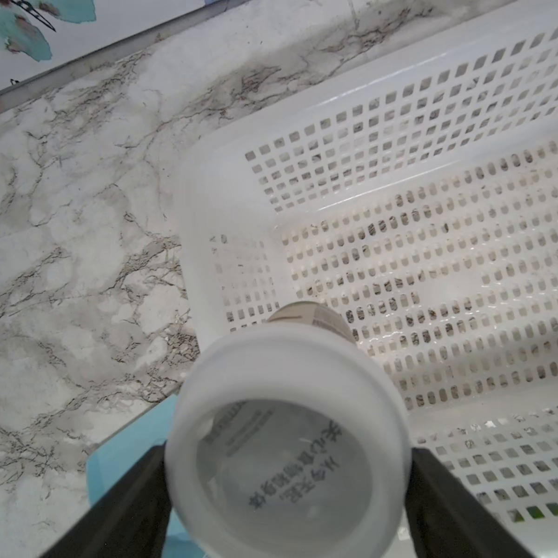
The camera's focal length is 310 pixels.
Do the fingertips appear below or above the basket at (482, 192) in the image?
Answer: The fingertips appear below the basket at (482, 192) in the image.
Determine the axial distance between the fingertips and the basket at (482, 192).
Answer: I'd say 20.3 cm.
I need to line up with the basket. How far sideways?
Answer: Looks like 16.4 cm right.
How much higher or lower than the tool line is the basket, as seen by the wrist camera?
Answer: Offset is 3.4 cm up.
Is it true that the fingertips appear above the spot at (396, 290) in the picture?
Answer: No.
